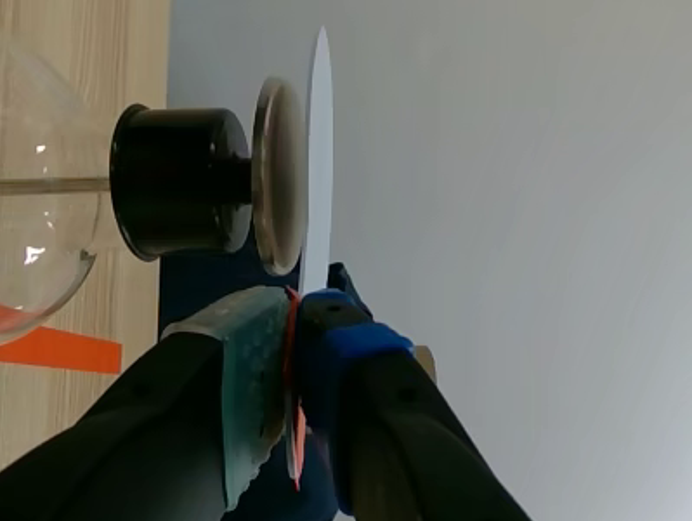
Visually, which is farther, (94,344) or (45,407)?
(94,344)

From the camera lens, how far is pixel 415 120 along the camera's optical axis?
0.963 meters

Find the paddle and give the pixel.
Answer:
(321, 146)

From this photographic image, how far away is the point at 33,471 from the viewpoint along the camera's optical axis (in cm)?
7.0

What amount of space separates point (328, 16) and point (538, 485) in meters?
0.961

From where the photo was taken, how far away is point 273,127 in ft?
0.515

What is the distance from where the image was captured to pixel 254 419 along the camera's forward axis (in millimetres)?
108

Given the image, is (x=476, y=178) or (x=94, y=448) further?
(x=476, y=178)

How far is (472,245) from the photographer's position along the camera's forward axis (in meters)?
1.049

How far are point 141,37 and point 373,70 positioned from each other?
49.9 centimetres

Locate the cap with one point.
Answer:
(273, 174)

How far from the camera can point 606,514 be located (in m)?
1.353

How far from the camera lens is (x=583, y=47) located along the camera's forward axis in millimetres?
903

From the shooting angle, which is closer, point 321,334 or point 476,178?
point 321,334

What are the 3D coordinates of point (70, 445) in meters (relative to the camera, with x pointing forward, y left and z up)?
(0.074, 0.030, -0.020)

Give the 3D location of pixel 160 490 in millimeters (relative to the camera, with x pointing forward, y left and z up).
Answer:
(80, 22, -27)

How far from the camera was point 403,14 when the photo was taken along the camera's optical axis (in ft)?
2.955

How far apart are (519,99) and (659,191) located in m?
0.253

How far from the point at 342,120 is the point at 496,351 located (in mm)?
473
